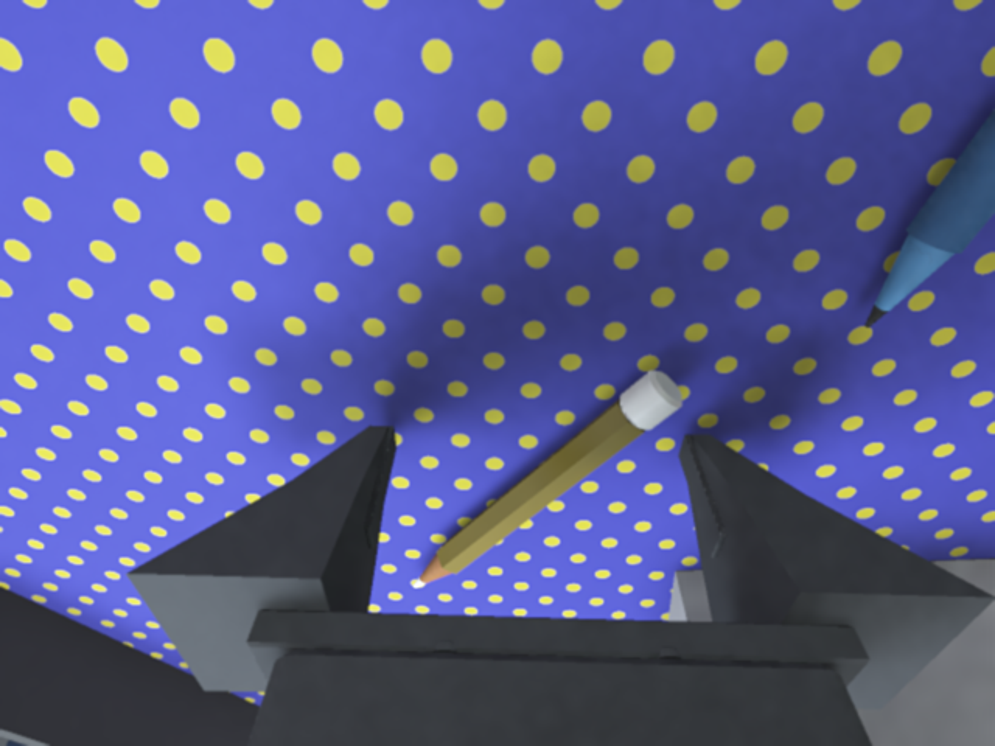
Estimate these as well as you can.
How far in front of the end effector tip, along its axis, is the spot at pixel x=59, y=591? roughly 0.3 inches
Checking: how far is the pencil at pixel x=558, y=473 from my camera right now? roughly 5.3 inches
What lateral offset separates the pencil at pixel x=558, y=473 from the gripper's fingertips? right: 0.2 inches
How far is it from the fingertips to the spot at pixel x=143, y=633? roughly 7.3 inches
